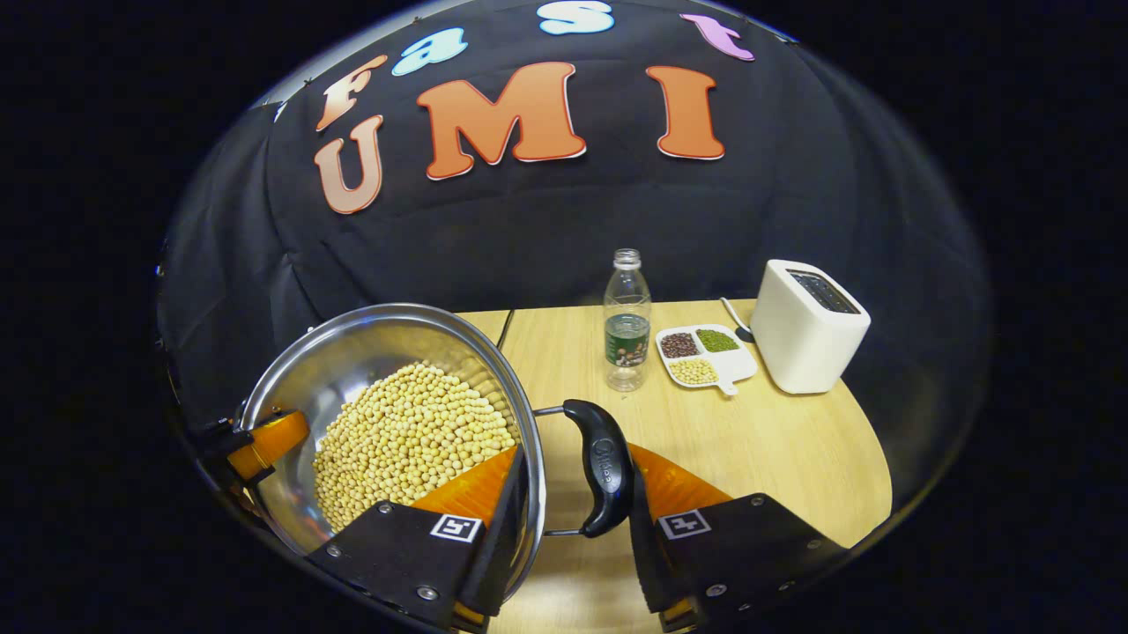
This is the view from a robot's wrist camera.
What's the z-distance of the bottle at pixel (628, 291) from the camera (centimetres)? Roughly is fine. 32 centimetres.
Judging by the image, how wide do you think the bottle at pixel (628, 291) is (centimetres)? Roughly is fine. 6 centimetres.
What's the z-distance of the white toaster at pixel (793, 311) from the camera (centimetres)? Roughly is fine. 30 centimetres.
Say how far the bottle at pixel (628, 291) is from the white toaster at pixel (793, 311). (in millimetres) 250 millimetres.
